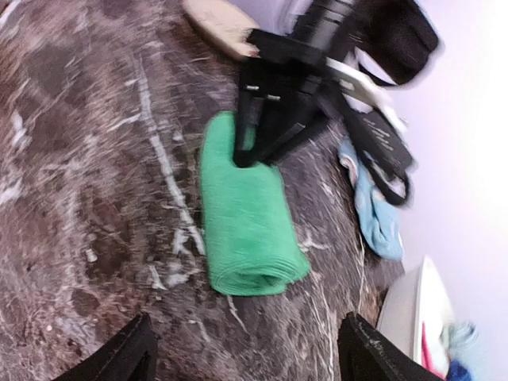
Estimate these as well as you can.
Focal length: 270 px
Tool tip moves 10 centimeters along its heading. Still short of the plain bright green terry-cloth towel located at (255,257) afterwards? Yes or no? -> no
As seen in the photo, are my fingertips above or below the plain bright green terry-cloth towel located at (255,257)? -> below
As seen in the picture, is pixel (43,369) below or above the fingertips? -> below
